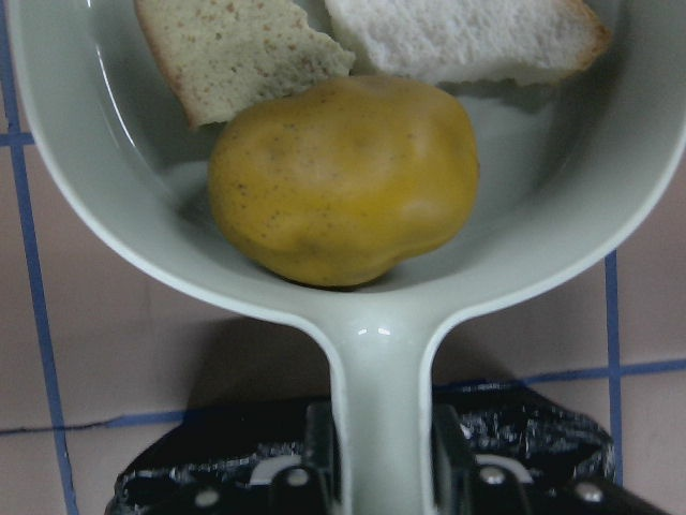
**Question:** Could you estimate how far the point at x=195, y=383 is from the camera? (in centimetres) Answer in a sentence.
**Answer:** The depth of the point at x=195, y=383 is 42.0 cm.

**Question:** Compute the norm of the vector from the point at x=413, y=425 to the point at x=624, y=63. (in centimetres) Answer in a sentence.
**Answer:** The distance from the point at x=413, y=425 to the point at x=624, y=63 is 15.4 cm.

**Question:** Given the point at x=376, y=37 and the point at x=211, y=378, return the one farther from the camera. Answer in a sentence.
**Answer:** Comparing the point at x=211, y=378 and the point at x=376, y=37, the more distant object is the point at x=211, y=378.

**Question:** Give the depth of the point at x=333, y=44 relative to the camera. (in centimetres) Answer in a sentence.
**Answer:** Measured from the camera, the point at x=333, y=44 is 18.5 cm away.

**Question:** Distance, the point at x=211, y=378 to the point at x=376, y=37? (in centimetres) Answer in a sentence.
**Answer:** The Euclidean distance from the point at x=211, y=378 to the point at x=376, y=37 measures 32.2 cm.

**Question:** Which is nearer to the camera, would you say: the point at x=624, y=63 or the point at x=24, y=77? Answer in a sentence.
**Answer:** Of the point at x=624, y=63 and the point at x=24, y=77, the lower depth value goes to the point at x=24, y=77.

